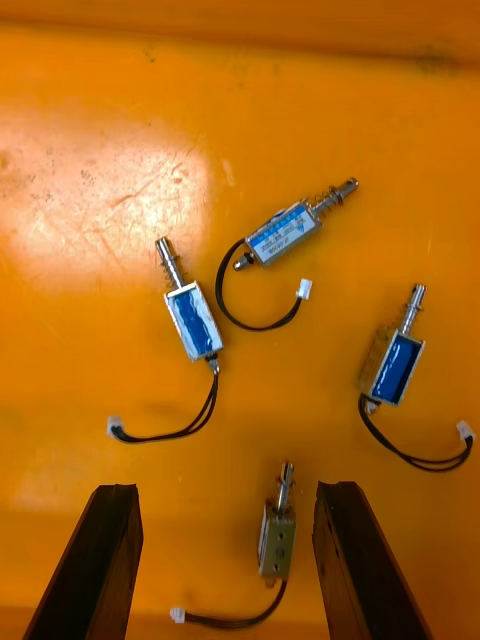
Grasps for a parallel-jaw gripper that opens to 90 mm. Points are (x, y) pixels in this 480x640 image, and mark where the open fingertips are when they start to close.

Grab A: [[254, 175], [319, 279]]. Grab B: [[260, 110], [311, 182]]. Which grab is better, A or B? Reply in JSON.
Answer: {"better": "A", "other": "misses"}

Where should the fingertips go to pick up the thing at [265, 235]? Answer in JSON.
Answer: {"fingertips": [[251, 197], [306, 269]]}

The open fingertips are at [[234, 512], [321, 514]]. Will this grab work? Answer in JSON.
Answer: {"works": true}

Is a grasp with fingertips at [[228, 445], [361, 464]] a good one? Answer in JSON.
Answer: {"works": false, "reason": "slips"}

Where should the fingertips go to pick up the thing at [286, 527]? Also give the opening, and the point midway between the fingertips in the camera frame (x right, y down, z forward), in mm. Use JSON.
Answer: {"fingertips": [[239, 508], [316, 517]], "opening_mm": 37, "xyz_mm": [23, 96, 184]}

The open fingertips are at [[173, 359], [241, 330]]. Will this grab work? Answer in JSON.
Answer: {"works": true}

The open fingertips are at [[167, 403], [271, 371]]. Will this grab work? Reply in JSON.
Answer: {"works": false, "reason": "slips"}

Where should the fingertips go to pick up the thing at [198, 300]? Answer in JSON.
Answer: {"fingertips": [[151, 327], [232, 293]]}

